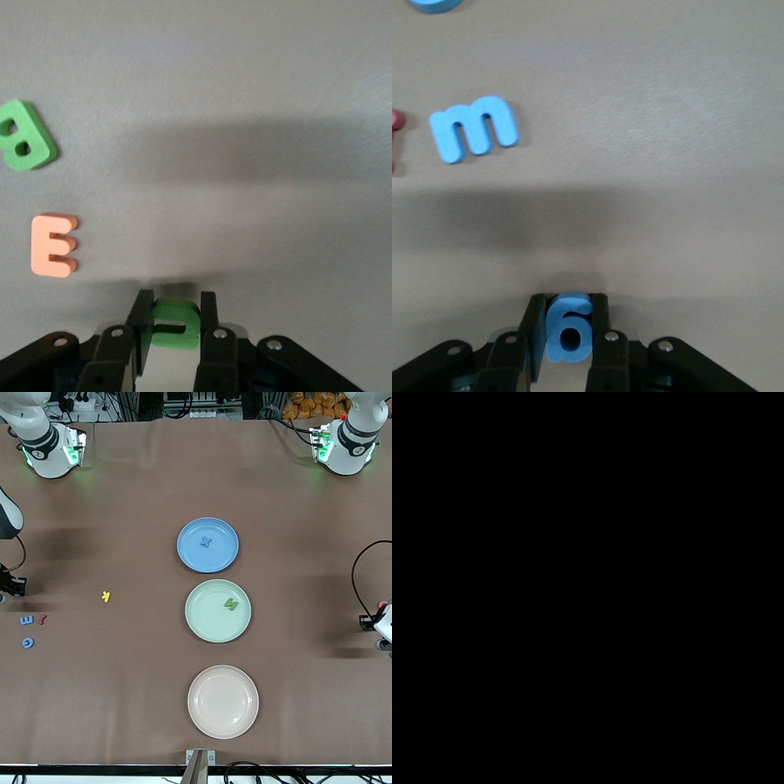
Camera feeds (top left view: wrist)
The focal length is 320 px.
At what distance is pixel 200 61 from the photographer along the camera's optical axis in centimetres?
15.0

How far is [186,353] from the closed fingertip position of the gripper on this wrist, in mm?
27

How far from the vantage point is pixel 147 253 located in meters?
0.165

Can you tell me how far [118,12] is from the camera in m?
0.146

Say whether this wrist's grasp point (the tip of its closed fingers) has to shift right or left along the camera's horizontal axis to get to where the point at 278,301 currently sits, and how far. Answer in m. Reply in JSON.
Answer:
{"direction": "right", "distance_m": 0.055}

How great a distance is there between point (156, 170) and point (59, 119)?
5.3 cm

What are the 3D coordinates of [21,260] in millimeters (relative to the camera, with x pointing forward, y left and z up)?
(166, 92, -34)

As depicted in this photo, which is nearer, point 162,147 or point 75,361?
point 75,361

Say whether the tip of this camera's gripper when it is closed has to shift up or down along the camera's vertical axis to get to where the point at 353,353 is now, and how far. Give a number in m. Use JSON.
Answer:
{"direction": "down", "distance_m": 0.024}

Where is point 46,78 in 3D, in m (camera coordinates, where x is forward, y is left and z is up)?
(0.151, 0.072, 0.057)

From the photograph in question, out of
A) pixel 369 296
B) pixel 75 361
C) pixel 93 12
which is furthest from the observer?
pixel 369 296

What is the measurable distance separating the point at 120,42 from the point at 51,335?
128 millimetres

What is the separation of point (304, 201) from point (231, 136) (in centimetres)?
5.0

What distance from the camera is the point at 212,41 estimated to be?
14.8 cm

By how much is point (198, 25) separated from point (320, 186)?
0.098 meters

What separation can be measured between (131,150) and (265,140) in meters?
0.066

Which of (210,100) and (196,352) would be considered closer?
(210,100)

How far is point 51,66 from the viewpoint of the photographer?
5.92 inches

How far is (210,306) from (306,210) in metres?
0.068

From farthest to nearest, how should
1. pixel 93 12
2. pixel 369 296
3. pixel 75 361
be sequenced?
pixel 369 296 → pixel 93 12 → pixel 75 361

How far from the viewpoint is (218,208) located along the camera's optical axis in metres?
0.161

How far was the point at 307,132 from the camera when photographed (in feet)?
0.509

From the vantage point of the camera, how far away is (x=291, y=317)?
171mm

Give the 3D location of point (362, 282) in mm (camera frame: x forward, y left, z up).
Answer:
(168, -90, -46)

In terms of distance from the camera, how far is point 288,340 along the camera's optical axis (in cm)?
11.1

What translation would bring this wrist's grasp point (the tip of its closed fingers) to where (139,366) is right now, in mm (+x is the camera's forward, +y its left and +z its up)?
(-37, 13, -5)

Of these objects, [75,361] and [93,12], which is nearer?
[75,361]
